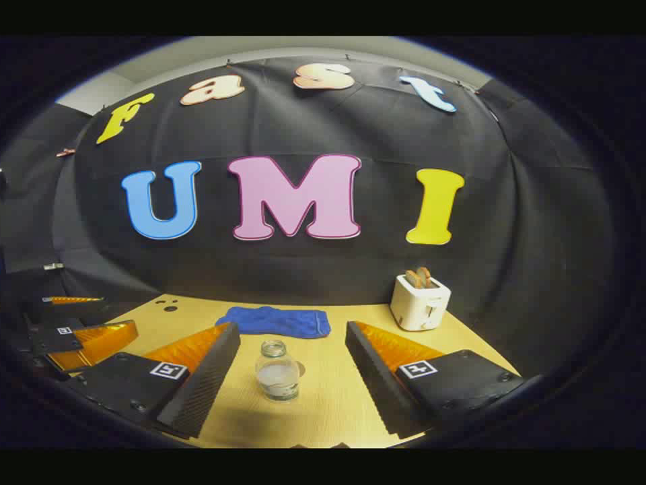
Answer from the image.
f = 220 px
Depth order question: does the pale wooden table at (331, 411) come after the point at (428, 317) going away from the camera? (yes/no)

No.

